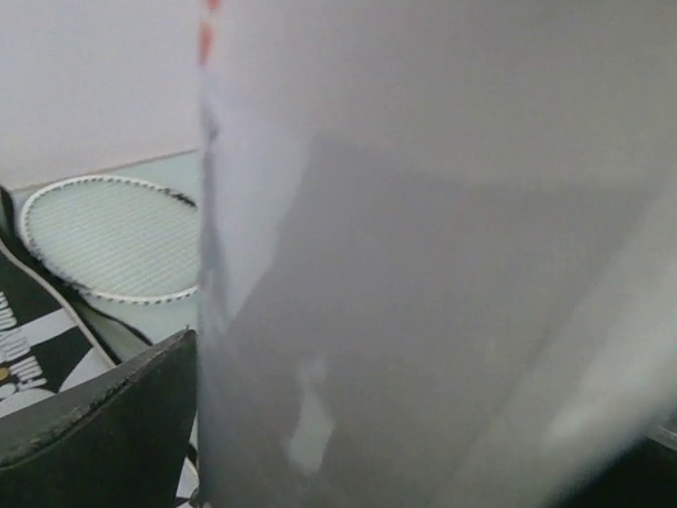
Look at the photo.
The distance from the camera to point 55,33 comes out to 60.4 centimetres.
A string stretched from point 61,12 to point 115,439 would measure 63.1 centimetres.
Measured from the camera, point 62,492 is 7.8 centimetres away.
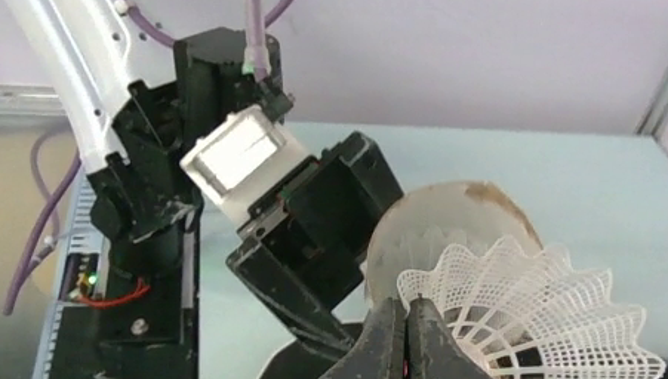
The distance from the camera to point 295,367 comes out to 57.9 centimetres.
A string stretched from point 336,8 to point 366,55 would measure 8.1 centimetres.
Measured from the camera, point 366,55 is 89.6 centimetres away.
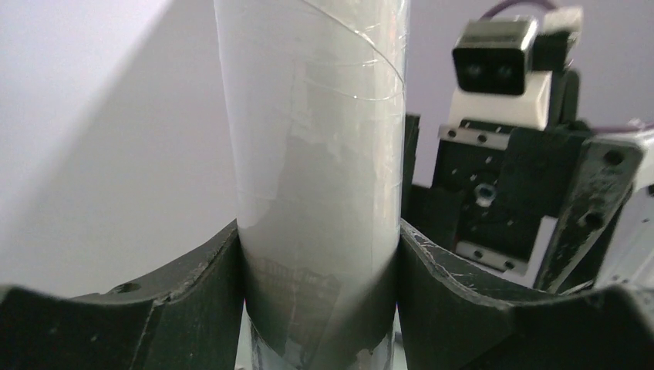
The distance from the camera to point 126,313 comes out to 5.3 centimetres.
A string stretched from point 412,335 to point 473,168 would measure 14.0 centimetres.
Measured from the camera, point 358,236 is 10.1 centimetres away.
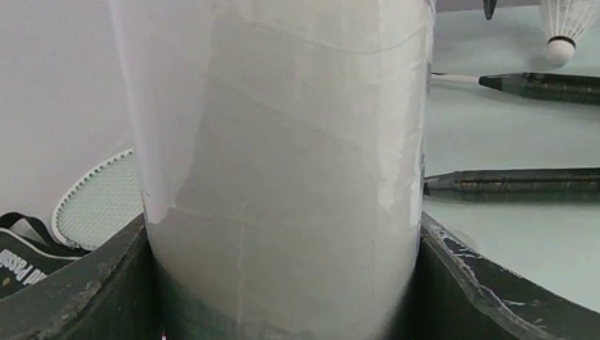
The distance from the camera to point 391,183 comes out to 9.9 centimetres.
A string stretched from point 289,35 to point 540,335 would measure 5.3 centimetres.
Measured from the camera, point 598,272 is 36.6 centimetres away.
